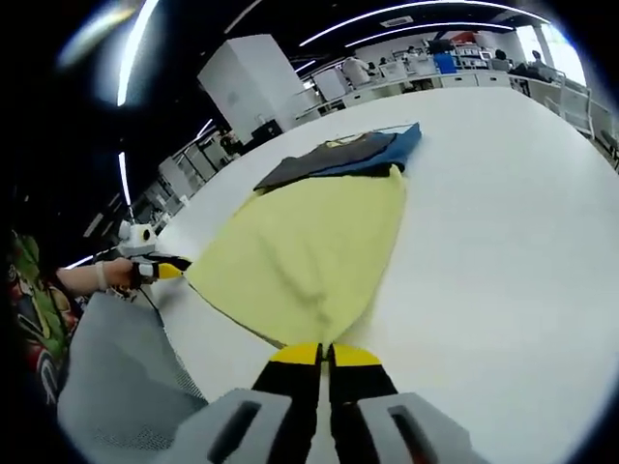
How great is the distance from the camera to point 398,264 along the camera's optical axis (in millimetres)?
155

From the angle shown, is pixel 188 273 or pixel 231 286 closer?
pixel 231 286

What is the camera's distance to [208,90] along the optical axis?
227.3cm

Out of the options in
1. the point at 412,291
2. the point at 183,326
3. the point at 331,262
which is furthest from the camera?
the point at 183,326

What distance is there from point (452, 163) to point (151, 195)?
6.867 meters

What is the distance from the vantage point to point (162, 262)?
11.94 inches

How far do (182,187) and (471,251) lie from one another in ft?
22.675

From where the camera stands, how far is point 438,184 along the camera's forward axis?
0.196m

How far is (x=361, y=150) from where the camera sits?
0.325m

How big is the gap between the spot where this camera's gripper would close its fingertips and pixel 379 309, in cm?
3.3

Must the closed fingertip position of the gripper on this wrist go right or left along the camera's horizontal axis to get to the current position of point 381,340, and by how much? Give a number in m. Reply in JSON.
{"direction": "right", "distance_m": 0.028}

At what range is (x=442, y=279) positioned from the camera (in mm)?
127

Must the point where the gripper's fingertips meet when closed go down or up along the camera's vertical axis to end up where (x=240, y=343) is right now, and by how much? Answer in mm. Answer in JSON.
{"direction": "down", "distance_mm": 38}

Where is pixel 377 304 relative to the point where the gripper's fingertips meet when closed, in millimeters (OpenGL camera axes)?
(29, 14, -12)

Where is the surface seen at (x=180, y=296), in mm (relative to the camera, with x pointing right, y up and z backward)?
(-264, -92, -307)

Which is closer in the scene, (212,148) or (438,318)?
(438,318)

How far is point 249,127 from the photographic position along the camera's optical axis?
2.688m

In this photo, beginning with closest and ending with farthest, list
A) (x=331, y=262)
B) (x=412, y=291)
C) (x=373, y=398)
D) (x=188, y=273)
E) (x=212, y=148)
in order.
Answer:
(x=373, y=398)
(x=412, y=291)
(x=331, y=262)
(x=188, y=273)
(x=212, y=148)

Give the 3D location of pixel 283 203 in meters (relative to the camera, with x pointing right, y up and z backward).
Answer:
(-0.063, 0.074, -0.333)

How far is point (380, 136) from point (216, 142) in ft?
21.977

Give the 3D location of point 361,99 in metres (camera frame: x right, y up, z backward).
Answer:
(0.452, 1.699, -1.849)

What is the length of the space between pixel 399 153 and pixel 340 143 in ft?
0.708

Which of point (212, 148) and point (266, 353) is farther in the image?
point (212, 148)

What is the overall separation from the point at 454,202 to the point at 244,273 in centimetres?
25.5

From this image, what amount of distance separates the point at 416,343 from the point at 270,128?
298.4 centimetres

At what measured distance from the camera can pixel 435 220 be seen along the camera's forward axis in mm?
165

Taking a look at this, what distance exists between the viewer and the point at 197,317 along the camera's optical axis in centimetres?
23.4
